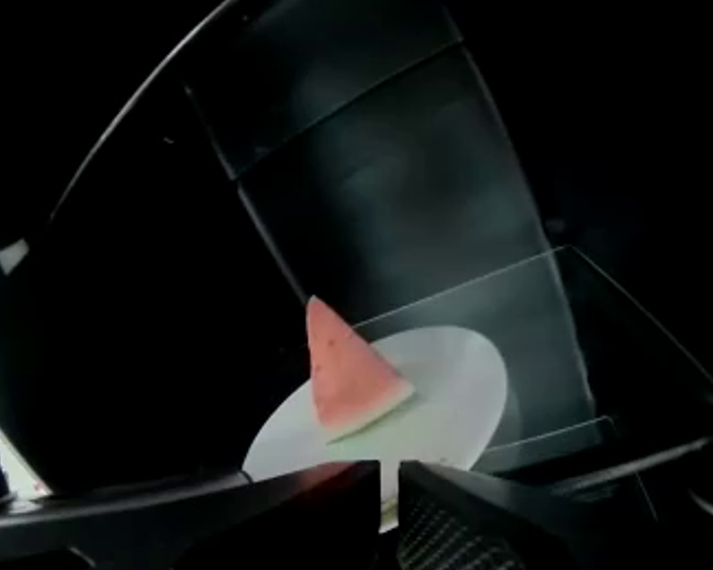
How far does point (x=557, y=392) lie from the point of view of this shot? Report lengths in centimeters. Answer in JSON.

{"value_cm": 36.4}

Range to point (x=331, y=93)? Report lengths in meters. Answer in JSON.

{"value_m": 0.318}

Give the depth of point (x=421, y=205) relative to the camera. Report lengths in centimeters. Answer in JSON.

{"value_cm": 33.7}

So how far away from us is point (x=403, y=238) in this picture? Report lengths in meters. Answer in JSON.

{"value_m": 0.354}

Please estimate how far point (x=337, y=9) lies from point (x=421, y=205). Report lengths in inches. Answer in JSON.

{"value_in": 8.6}

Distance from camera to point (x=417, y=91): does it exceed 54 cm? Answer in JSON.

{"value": false}

